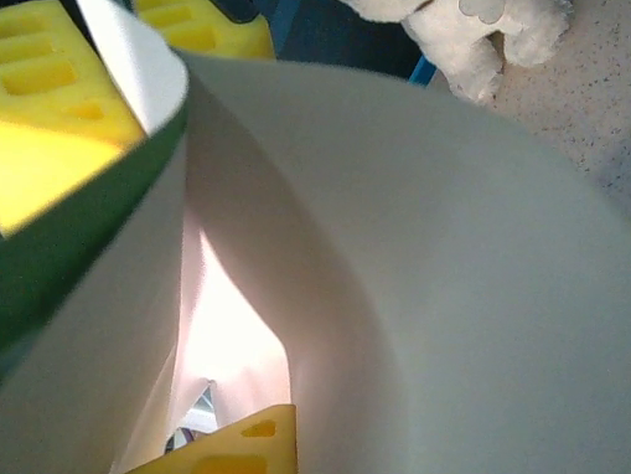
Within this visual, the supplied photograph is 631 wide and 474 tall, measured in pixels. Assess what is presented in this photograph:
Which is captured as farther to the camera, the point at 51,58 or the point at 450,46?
the point at 450,46

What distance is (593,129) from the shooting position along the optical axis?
0.366m

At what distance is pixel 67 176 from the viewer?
0.064m

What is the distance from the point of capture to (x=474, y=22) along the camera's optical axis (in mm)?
413

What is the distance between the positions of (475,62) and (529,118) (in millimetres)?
79

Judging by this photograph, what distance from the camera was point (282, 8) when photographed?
0.581 metres

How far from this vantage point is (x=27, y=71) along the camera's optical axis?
75 mm

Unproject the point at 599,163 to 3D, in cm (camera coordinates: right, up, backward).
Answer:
(20.1, 5.2, -35.4)

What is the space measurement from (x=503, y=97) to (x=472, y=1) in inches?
4.25

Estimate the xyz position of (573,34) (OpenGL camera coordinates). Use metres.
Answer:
(0.211, 0.166, -0.409)

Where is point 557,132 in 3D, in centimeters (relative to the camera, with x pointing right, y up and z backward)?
(19.2, 8.3, -39.5)

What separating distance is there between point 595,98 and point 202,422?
40.7 centimetres

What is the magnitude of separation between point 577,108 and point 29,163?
0.410 meters

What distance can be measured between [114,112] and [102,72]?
0.041ft

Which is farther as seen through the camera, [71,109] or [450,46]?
[450,46]

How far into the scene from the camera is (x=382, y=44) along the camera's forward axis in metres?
0.630

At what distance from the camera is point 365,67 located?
64.3cm

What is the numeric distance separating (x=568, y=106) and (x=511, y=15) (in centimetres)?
8.5

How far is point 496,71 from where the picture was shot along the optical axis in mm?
467

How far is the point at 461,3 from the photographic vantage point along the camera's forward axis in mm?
388
